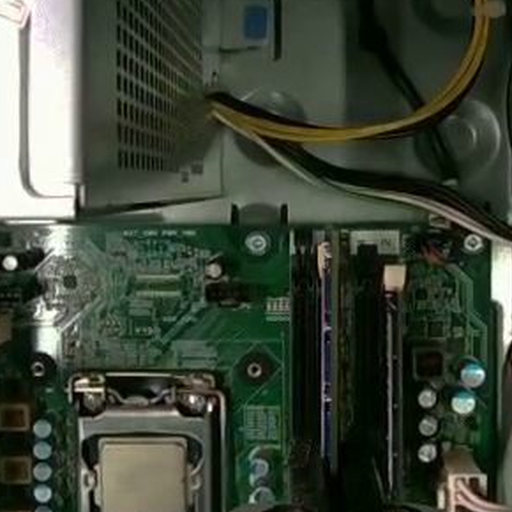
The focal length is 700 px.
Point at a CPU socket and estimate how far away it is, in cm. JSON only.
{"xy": [150, 428], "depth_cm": 23.4}
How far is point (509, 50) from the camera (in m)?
0.242
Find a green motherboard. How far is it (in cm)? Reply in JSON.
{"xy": [25, 378], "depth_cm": 24.1}
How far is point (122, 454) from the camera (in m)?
0.234
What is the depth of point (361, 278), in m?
0.232
